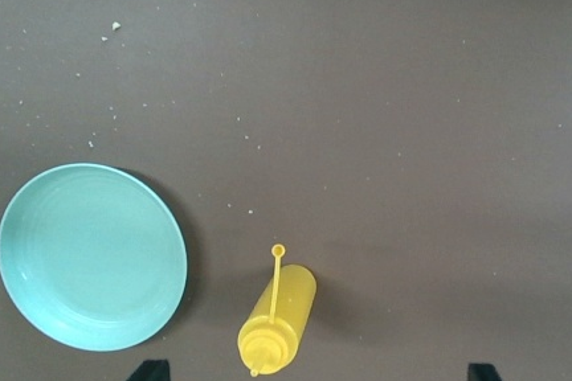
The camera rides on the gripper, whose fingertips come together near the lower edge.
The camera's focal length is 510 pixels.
Question: How much further along its pointing direction must the tool tip go to reach the level of the yellow bottle (mm)? Digits only.
Answer: 225

Question: Does aligning the hand with the yellow bottle involve moving right? (yes/no)
Answer: no

